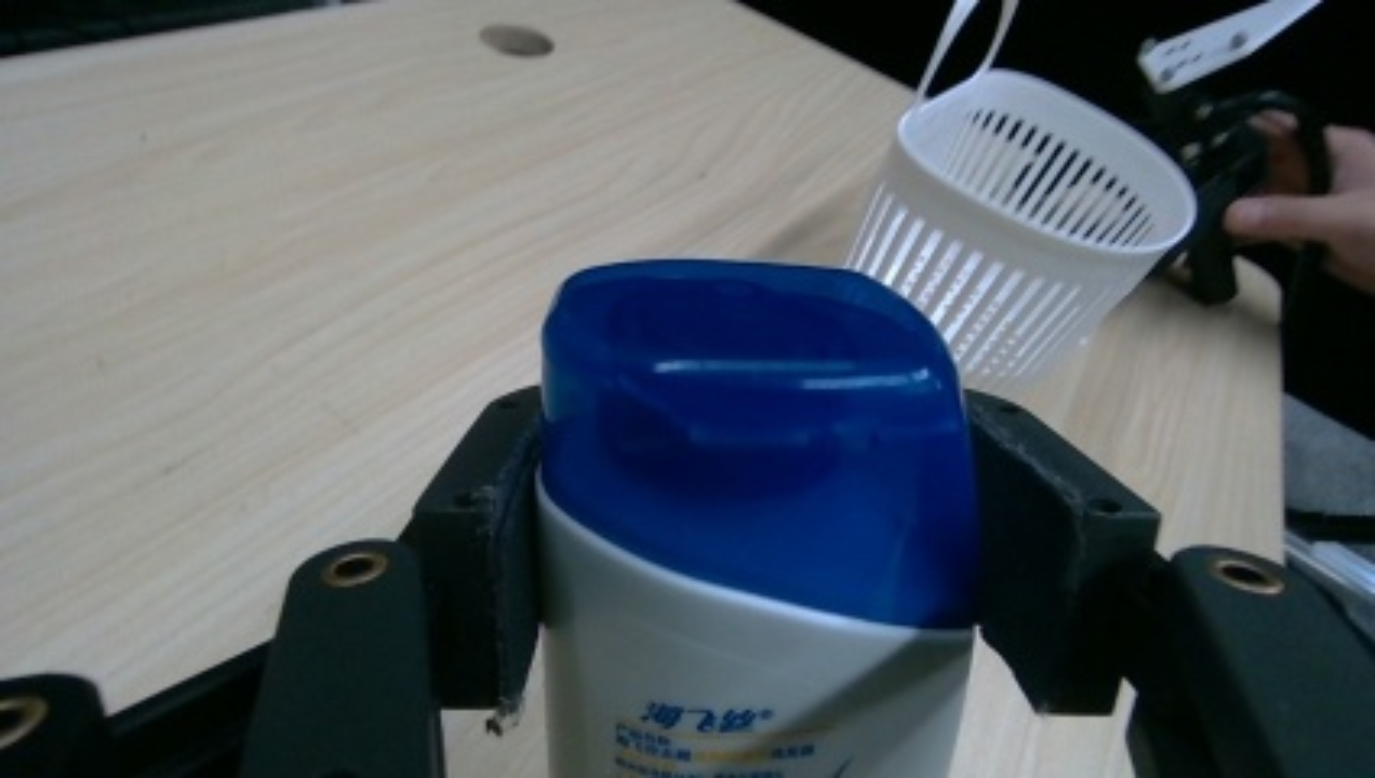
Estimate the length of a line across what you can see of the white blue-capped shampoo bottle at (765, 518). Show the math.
Physical span ≈ 4.8 cm
Edges: (543, 518), (974, 518)
Apparent span = 974 − 543 = 431 px
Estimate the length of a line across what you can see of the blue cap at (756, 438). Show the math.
Physical span ≈ 4.6 cm
Edges: (546, 423), (966, 453)
Apparent span = √((966 − 546)² + (453 − 423)²) = 421 px
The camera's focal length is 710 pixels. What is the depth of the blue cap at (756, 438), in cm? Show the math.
Distance from the camera = focal length × physical span ÷ apparent span = 710 × 4.6 ÷ 421 = 7.8 cm
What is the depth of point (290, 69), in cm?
38.3
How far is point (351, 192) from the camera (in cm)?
32.6
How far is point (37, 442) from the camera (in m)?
0.21
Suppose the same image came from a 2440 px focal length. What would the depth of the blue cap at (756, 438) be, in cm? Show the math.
Distance from the camera = focal length × physical span ÷ apparent span = 2440 × 4.6 ÷ 421 = 26.7 cm
